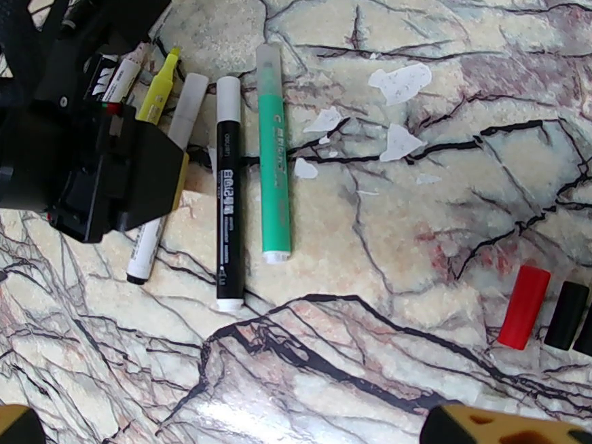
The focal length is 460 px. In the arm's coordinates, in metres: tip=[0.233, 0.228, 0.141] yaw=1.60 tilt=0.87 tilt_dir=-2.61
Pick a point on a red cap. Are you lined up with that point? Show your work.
Red cap: at (531, 284)
Where the gripper would land if lowered vertically: (385, 341)
Gap right in the picture ≈ 0.076 m
Gap up in the picture ≈ 0.022 m
Picture right, in the arm's axes = (cos(yaw), sin(yaw)) = (cos(1.60), sin(1.60)) = (-0.029, 1.000)
Picture up, in the arm's axes = (-sin(yaw), cos(yaw)) = (-1.000, -0.029)
Move = gap right × picture right + gap up × picture up = 0.076 × (-0.029, 1.000) + 0.022 × (-1.000, -0.029) = (-0.024, 0.075) m
Goal = tip + move = (0.233, 0.228) + (-0.024, 0.075) = (0.209, 0.303) m
Length of the move = √((-0.024)² + 0.075²) = 0.079 m
Lined up (within 0.02 m)? 0.079 ≥ 0.02, so no
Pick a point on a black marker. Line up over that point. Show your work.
Black marker: at (229, 223)
Where the gripper would land if lowered vertically: (385, 341)
Gap right in the picture ≈ -0.083 m
Gap up in the picture ≈ 0.067 m
Picture right, in the arm's axes = (cos(yaw), sin(yaw)) = (cos(1.60), sin(1.60)) = (-0.029, 1.000)
Picture up, in the arm's axes = (-sin(yaw), cos(yaw)) = (-1.000, -0.029)
Move = gap right × picture right + gap up × picture up = -0.083 × (-0.029, 1.000) + 0.067 × (-1.000, -0.029) = (-0.065, -0.085) m
Goal = tip + move = (0.233, 0.228) + (-0.065, -0.085) = (0.168, 0.143) m
Length of the move = √((-0.065)² + (-0.085)²) = 0.107 m
Lined up to begin with (within 0.02 m)? 0.107 ≥ 0.02, so no
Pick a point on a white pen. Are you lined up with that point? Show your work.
White pen: at (193, 90)
Where the gripper would land if lowered vertically: (385, 341)
Gap right in the picture ≈ -0.116 m
Gap up in the picture ≈ 0.163 m
Picture right, in the arm's axes = (cos(yaw), sin(yaw)) = (cos(1.60), sin(1.60)) = (-0.029, 1.000)
Picture up, in the arm's axes = (-sin(yaw), cos(yaw)) = (-1.000, -0.029)
Move = gap right × picture right + gap up × picture up = -0.116 × (-0.029, 1.000) + 0.163 × (-1.000, -0.029) = (-0.160, -0.121) m
Goal = tip + move = (0.233, 0.228) + (-0.160, -0.121) = (0.073, 0.107) m
Length of the move = √((-0.160)² + (-0.121)²) = 0.201 m
Lined up (within 0.02 m)? 0.201 ≥ 0.02, so no
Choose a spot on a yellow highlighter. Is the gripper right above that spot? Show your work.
Yellow highlighter: at (163, 83)
Where the gripper would land if lowered vertically: (385, 341)
Gap right in the picture ≈ -0.141 m
Gap up in the picture ≈ 0.173 m
Picture right, in the arm's axes = (cos(yaw), sin(yaw)) = (cos(1.60), sin(1.60)) = (-0.029, 1.000)
Picture up, in the arm's axes = (-sin(yaw), cos(yaw)) = (-1.000, -0.029)
Move = gap right × picture right + gap up × picture up = -0.141 × (-0.029, 1.000) + 0.173 × (-1.000, -0.029) = (-0.169, -0.146) m
Goal = tip + move = (0.233, 0.228) + (-0.169, -0.146) = (0.064, 0.082) m
Length of the move = √((-0.169)² + (-0.146)²) = 0.223 m
Lined up (within 0.02 m)? 0.223 ≥ 0.02, so no
